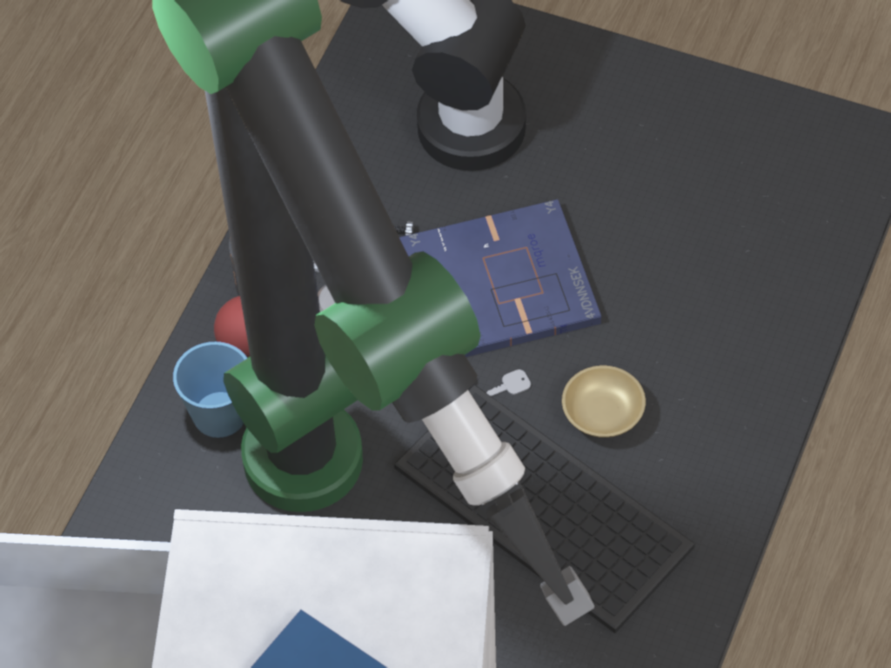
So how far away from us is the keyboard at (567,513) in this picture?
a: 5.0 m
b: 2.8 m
b: 2.8 m
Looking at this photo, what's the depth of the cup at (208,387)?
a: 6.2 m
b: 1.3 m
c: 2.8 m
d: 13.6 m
c: 2.8 m
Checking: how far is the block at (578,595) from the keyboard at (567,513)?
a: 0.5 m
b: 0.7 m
a: 0.5 m
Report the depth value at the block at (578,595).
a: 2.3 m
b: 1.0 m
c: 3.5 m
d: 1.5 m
a: 2.3 m
